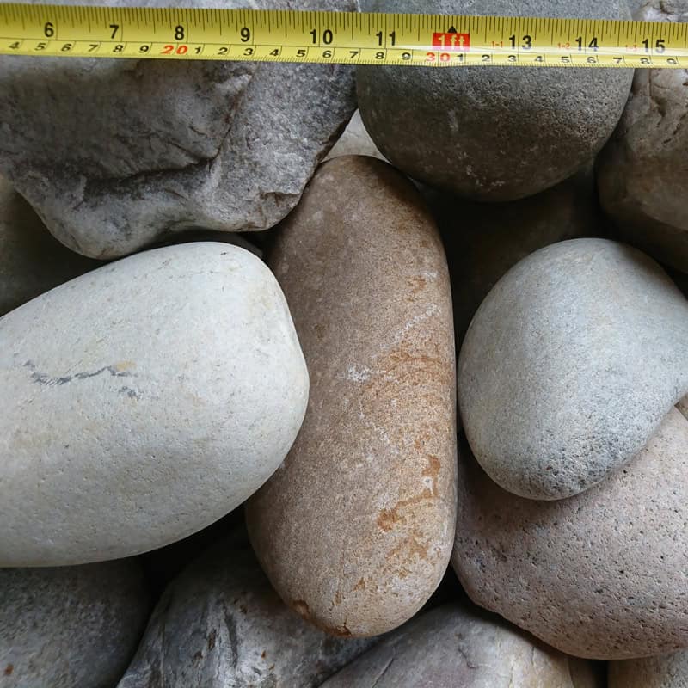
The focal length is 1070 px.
Question: For this image, determine the depth of the beige speckled stone at [365, 408]. In centimetres, please.
Answer: 41.6

Question: For this image, determine the depth of the surface at [642, 394]. In centimetres, please.
Answer: 39.1

Question: For this image, determine the depth of the surface at [506, 150]. In centimetres, please.
Answer: 41.3

Question: For this image, determine the depth of the surface at [138, 276]. In centimetres, please.
Answer: 39.8

